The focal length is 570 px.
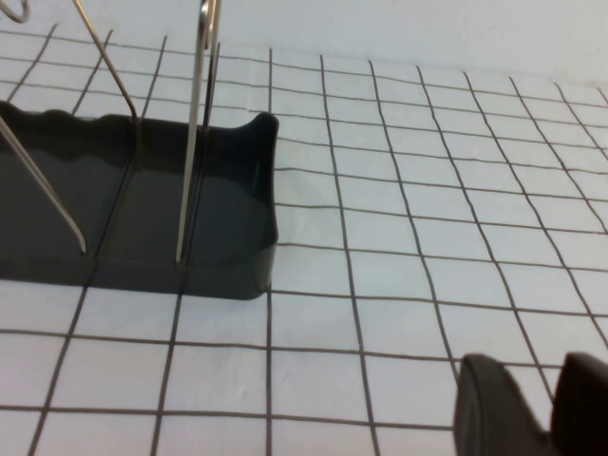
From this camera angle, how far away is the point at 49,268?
300mm

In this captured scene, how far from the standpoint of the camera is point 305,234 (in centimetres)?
36.8

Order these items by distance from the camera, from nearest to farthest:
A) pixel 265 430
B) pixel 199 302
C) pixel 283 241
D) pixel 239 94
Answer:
pixel 265 430
pixel 199 302
pixel 283 241
pixel 239 94

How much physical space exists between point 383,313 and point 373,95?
259 mm

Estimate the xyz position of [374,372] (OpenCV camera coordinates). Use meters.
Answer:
(0.037, 0.068, 0.298)

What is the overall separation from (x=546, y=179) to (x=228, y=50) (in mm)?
303

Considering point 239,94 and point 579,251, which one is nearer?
point 579,251

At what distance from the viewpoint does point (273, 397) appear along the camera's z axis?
0.911ft

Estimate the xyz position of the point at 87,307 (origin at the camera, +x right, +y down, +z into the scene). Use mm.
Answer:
(-111, 34, 300)

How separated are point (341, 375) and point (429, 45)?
394mm

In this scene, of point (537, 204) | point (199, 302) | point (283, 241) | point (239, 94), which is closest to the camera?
point (199, 302)

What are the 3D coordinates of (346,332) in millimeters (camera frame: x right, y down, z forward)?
(24, 50, 314)

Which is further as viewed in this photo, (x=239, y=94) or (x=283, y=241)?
(x=239, y=94)

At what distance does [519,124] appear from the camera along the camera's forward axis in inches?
20.46

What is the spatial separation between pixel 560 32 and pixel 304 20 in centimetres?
25.2

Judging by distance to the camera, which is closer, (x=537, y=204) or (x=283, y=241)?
(x=283, y=241)

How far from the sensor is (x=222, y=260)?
342 millimetres

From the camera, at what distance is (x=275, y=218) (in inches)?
14.60

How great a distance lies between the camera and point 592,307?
358 mm

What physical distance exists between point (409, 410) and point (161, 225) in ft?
0.601

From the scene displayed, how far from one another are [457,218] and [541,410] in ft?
0.486

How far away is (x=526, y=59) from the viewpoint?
0.586 metres

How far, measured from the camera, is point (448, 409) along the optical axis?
0.289 m
